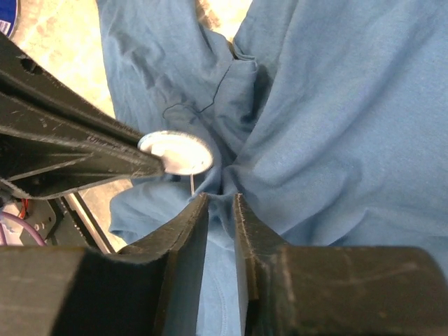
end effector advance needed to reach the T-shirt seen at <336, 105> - 6.0 cm
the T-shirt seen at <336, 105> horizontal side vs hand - right
